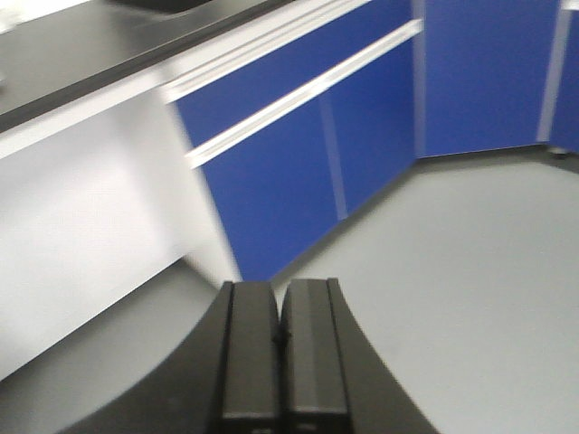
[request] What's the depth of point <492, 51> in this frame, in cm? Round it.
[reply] Roughly 126 cm.
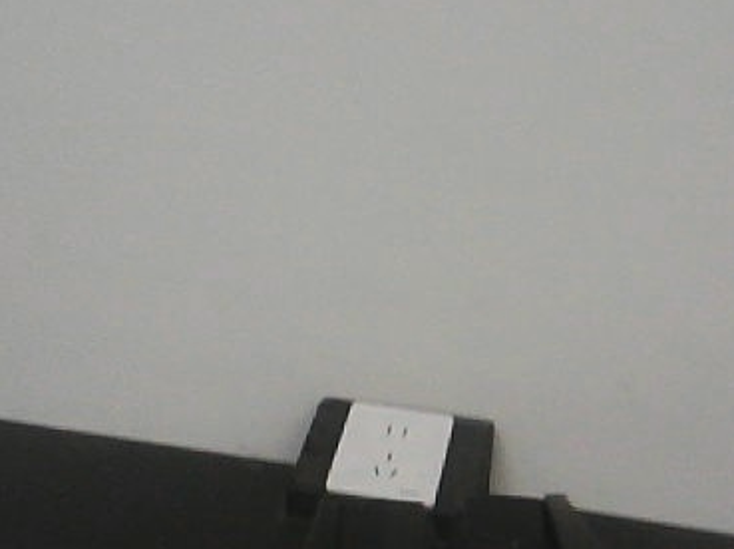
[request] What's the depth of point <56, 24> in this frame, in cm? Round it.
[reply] Roughly 83 cm.
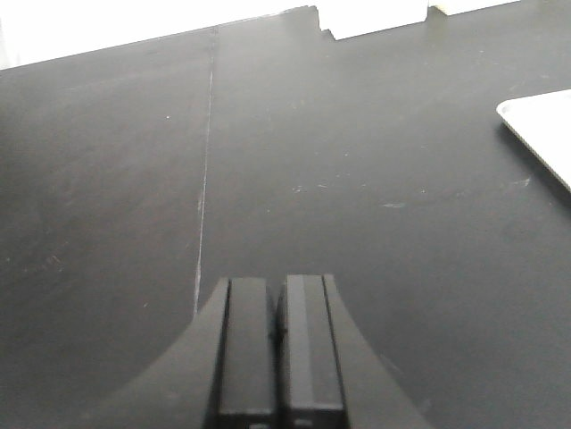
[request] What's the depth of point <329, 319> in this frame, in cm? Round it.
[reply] Roughly 9 cm.
